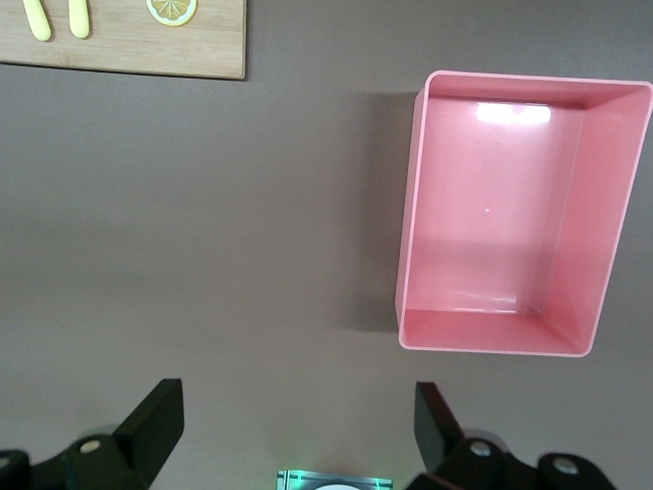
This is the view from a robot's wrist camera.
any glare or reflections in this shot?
yes, bright glare inside the bin

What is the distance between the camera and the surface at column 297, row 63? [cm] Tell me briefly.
Its depth is about 50.0 cm.

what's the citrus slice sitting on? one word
board

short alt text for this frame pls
Gripper over gray table with empty pink bin

